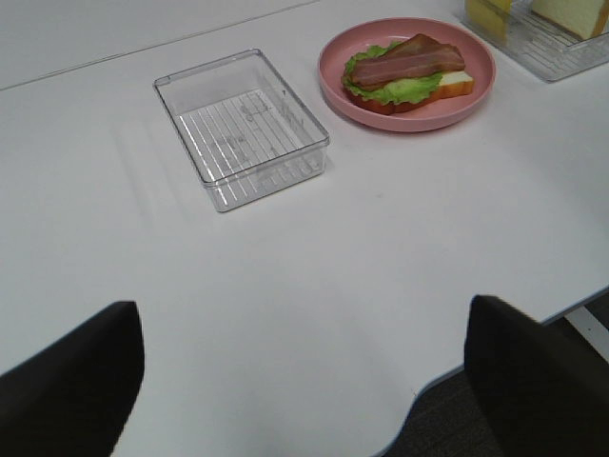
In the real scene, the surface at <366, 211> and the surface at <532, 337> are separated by 367 millimetres, point to point.
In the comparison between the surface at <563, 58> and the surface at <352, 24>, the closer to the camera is the surface at <563, 58>.
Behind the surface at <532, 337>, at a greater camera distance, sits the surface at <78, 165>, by 429 millimetres.
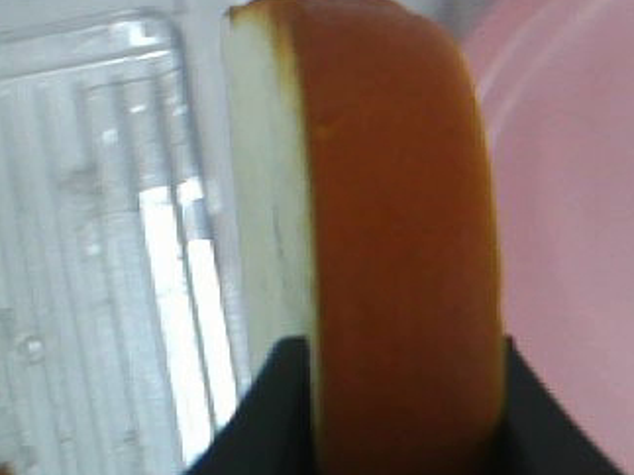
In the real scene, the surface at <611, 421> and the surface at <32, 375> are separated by 176 millimetres, point to point.
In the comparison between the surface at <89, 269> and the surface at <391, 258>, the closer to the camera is the surface at <391, 258>.
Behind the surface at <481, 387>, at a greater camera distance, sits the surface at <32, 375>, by 211 millimetres.
